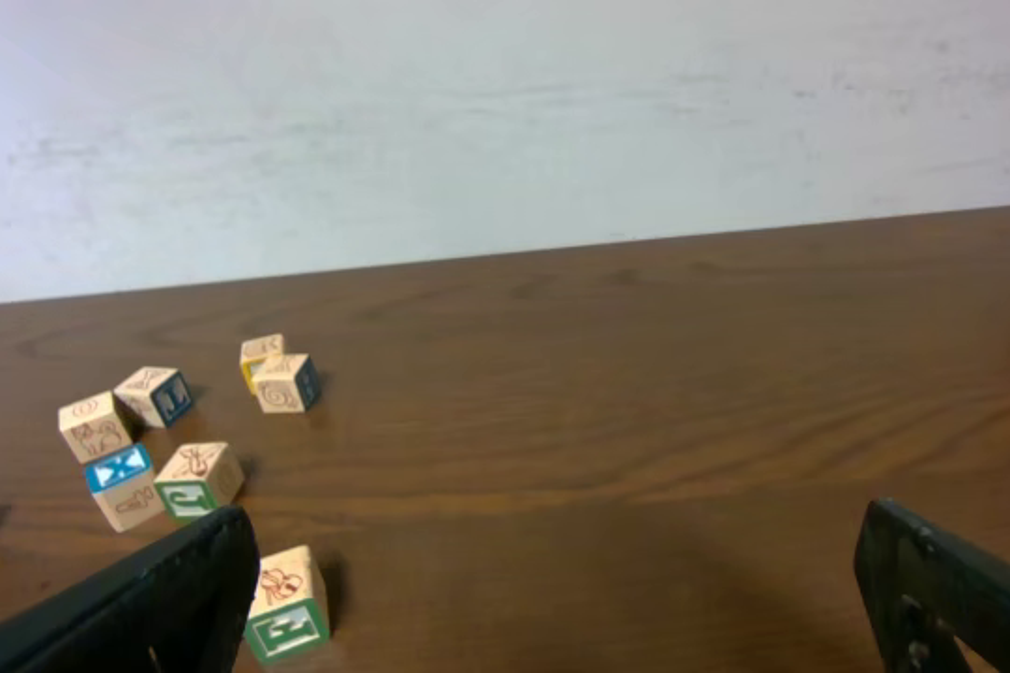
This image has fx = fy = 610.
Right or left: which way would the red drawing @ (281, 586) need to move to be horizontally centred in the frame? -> Right.
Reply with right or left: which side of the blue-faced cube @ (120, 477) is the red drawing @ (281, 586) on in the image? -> Right.
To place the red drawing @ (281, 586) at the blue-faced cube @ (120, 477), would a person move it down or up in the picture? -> Up.
